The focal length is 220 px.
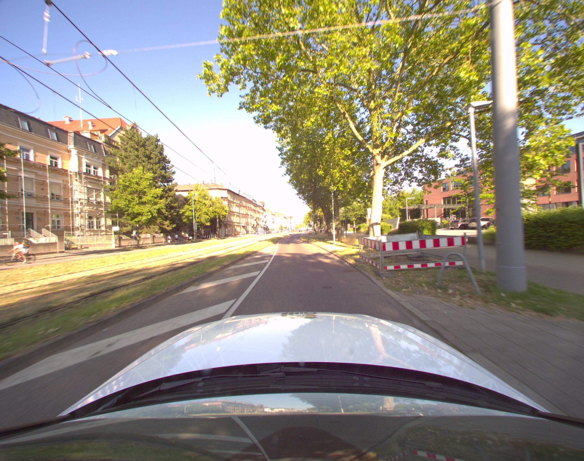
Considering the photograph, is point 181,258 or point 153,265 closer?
point 153,265

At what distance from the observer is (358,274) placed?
7.37m

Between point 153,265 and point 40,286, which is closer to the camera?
point 40,286

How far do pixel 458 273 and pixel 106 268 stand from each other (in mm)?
14982

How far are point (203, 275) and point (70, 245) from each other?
115 ft

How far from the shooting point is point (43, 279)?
8.48 m

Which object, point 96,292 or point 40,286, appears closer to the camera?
point 96,292

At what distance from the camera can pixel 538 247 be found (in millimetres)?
9380

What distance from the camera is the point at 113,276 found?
8569mm

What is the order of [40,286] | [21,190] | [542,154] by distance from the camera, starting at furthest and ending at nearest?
1. [21,190]
2. [542,154]
3. [40,286]

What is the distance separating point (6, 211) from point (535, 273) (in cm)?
4615

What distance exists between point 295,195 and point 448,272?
111 ft

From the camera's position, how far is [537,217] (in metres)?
9.21

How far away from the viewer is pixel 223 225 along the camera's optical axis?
7250cm

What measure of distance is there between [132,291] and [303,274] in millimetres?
4995

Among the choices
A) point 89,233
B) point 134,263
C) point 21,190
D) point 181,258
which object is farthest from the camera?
point 89,233

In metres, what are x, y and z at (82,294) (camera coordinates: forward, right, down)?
(5.91, -5.78, 1.76)

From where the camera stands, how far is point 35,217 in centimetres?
2912

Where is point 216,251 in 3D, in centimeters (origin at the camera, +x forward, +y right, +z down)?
(1778, -651, 184)

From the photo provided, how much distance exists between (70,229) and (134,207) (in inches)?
571

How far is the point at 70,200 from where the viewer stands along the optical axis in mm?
32463

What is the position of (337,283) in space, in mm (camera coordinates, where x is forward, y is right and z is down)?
(6288, 1200, 1547)

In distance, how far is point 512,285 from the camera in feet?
14.0
